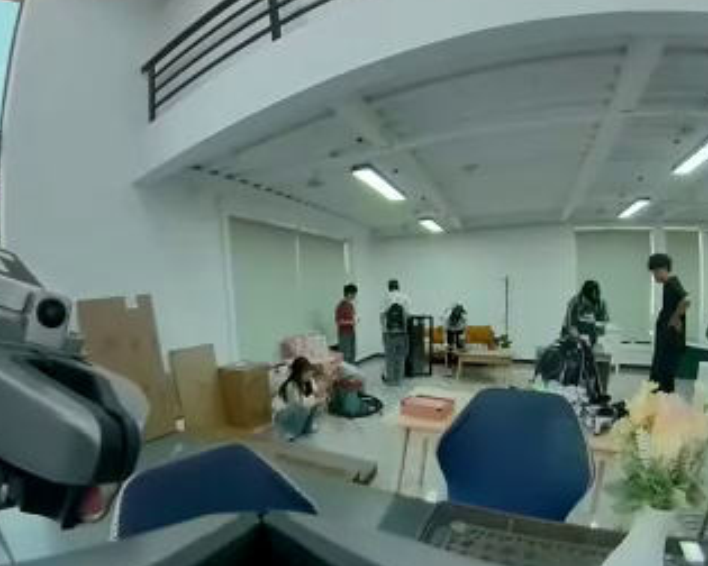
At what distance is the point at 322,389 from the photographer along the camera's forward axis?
339.8 centimetres

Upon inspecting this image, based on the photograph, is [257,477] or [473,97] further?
[473,97]

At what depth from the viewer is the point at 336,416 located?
153.00 inches

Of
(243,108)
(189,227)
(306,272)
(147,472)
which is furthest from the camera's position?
(306,272)

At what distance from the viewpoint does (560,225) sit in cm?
584.2

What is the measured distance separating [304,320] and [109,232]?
11.033 ft

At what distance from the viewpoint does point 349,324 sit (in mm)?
5709

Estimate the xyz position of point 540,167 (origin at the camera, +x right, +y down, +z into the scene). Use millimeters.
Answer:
(2260, -1427, 4044)

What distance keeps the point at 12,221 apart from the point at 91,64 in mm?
1671

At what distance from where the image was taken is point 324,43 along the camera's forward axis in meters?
1.881

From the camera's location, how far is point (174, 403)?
8.987 feet

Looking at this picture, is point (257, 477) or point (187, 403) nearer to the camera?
point (257, 477)

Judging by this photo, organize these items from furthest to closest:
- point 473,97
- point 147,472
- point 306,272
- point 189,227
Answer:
point 306,272 > point 189,227 > point 473,97 > point 147,472

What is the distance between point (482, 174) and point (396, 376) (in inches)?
123.46

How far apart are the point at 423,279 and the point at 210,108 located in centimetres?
482.2

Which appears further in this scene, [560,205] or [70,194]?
[560,205]

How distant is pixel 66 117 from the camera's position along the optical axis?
214.8cm

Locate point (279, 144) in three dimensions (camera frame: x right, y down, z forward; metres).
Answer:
(-0.670, -1.358, 3.214)

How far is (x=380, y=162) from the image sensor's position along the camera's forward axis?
3855 millimetres

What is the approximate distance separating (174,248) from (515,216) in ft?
18.074

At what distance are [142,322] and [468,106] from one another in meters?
3.261

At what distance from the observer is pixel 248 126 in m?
2.253

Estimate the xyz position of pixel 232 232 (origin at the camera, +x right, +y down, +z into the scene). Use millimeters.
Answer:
(-1449, -655, 3984)
